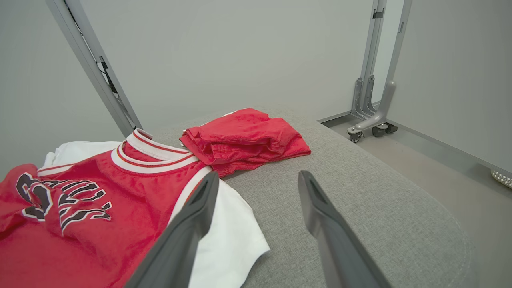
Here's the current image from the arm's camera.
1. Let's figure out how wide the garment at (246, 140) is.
14.8 centimetres
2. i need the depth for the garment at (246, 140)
25.6 centimetres
